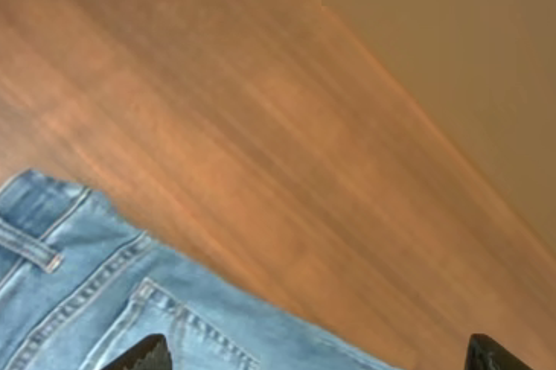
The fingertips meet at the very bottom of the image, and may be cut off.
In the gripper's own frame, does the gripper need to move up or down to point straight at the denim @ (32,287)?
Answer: down
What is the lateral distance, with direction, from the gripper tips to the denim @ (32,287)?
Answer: 7.7 inches to the left
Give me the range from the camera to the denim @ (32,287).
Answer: 13.1 inches
